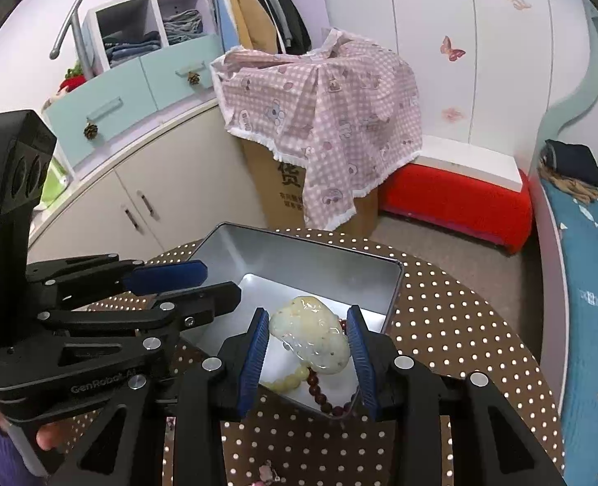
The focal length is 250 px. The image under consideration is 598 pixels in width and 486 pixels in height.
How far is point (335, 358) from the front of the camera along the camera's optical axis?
104 millimetres

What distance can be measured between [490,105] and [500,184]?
1.394 feet

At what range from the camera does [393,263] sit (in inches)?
5.45

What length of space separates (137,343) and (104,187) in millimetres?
773

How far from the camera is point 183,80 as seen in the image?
29.81 inches

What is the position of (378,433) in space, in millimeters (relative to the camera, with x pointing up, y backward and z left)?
(-120, -123, -50)

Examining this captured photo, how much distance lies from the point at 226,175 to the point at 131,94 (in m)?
0.51

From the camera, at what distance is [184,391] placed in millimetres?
61

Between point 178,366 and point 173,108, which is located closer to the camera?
point 178,366

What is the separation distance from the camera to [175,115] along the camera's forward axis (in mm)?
801

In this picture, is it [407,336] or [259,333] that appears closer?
[259,333]

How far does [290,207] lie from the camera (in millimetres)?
1067

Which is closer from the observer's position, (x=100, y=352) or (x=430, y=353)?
(x=100, y=352)

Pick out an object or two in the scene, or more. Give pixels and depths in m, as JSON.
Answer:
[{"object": "stone", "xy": [309, 334], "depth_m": 0.111}]

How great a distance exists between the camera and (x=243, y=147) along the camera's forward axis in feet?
3.26

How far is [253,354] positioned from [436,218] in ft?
4.03

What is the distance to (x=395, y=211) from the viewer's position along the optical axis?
122.5 cm

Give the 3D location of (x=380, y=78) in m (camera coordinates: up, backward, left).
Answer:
(0.635, -0.797, -0.306)
